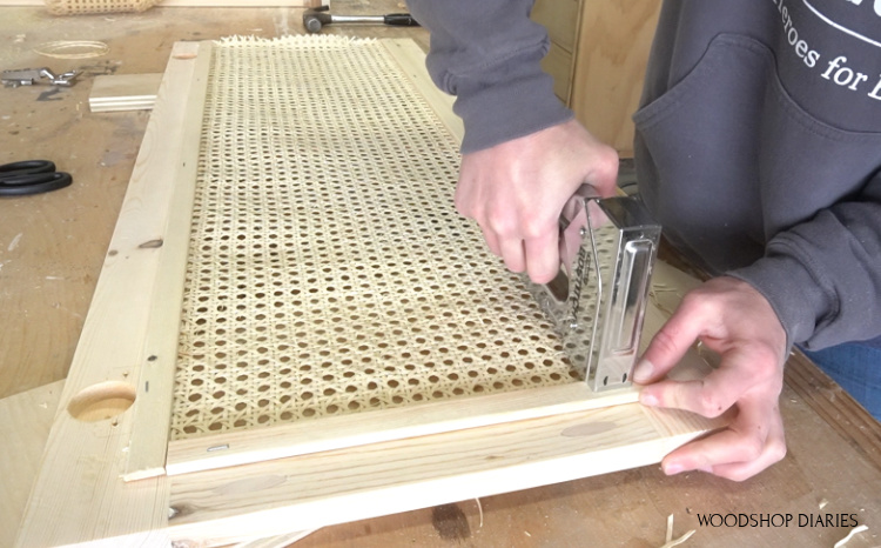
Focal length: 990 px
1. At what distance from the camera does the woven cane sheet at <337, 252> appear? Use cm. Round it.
approximately 94 centimeters
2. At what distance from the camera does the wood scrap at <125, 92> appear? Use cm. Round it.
approximately 138 centimeters
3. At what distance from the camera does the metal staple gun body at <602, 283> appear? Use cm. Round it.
approximately 74 centimeters
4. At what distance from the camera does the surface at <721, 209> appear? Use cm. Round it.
approximately 102 centimeters
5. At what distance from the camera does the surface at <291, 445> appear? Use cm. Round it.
approximately 71 centimeters
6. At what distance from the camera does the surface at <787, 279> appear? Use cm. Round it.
approximately 82 centimeters
